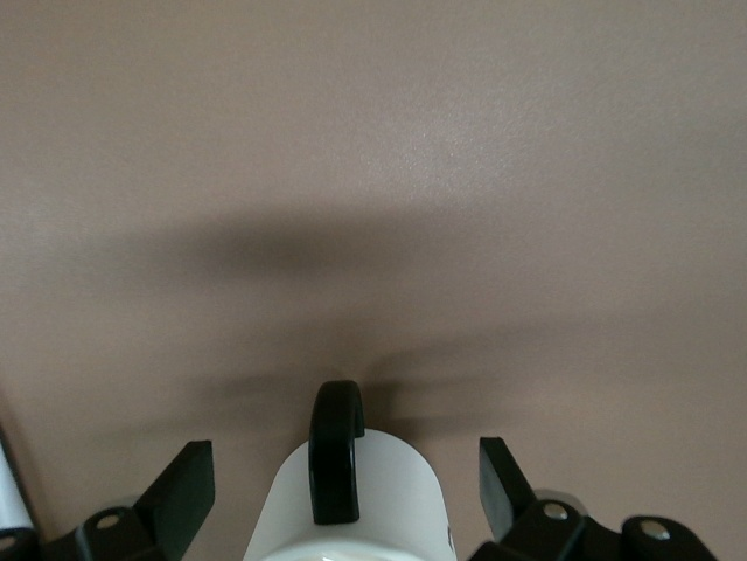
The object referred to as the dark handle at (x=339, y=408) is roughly 52 mm long.
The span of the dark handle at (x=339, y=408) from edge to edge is 15 mm.
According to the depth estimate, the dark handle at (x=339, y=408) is 168 mm from the camera.
